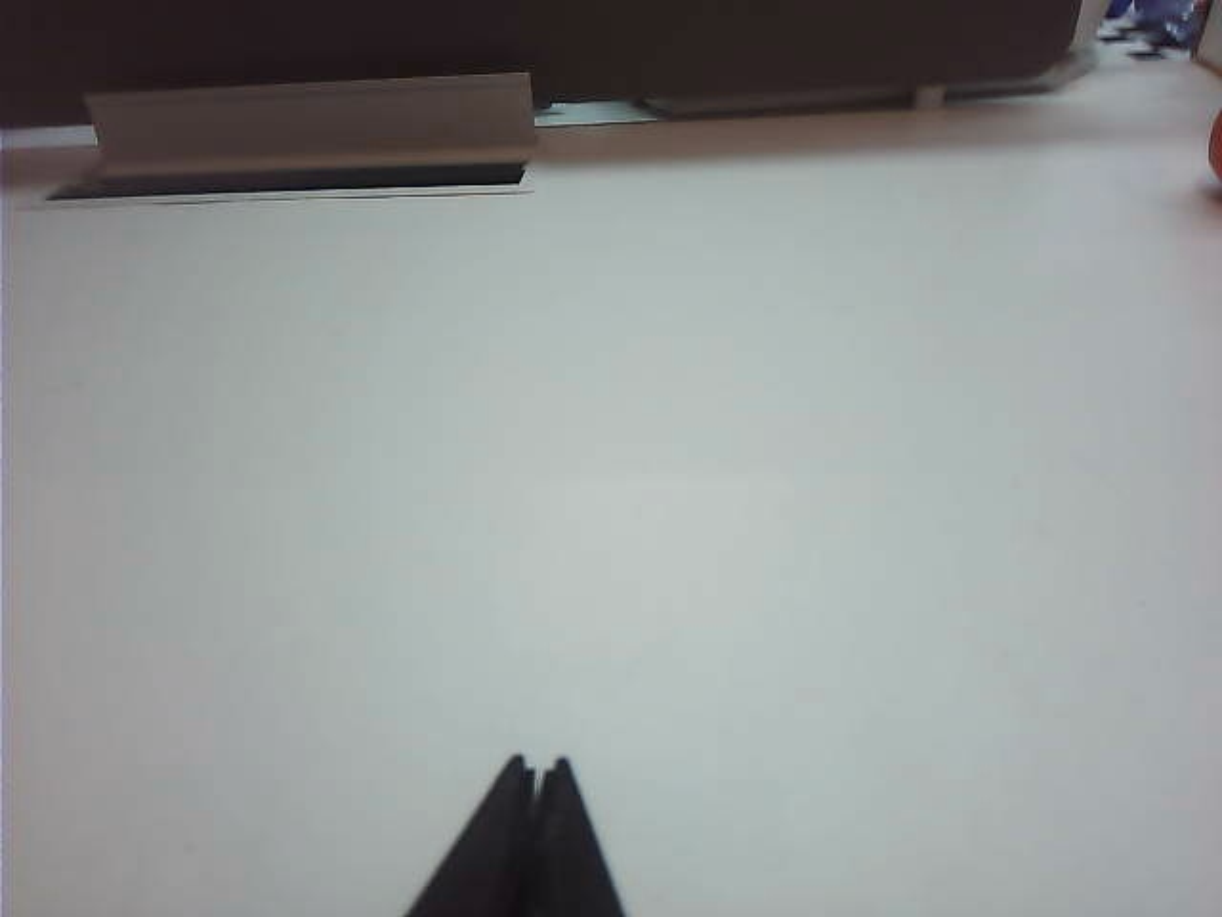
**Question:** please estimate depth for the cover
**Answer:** The camera sees the cover at a depth of 27.8 inches.

